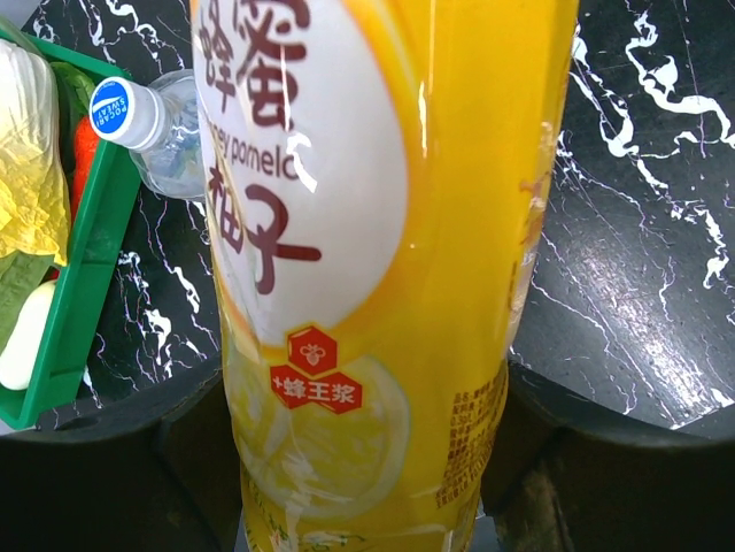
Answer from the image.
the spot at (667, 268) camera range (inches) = 11.7
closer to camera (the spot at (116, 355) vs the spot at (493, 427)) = spot at (493, 427)
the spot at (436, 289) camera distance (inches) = 2.6
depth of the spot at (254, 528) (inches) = 3.9
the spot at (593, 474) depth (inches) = 2.4
